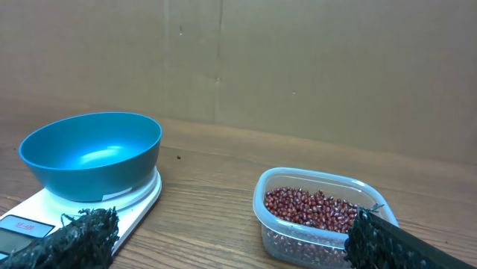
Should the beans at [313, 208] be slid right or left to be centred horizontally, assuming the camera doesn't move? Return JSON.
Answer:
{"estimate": "left"}
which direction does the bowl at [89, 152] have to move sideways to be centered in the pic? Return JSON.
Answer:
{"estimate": "right"}
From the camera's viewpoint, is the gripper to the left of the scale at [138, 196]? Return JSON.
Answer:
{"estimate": false}
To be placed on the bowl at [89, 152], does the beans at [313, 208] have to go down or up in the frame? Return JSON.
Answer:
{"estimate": "up"}
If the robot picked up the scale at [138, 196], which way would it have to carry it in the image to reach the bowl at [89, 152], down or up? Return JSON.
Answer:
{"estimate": "up"}
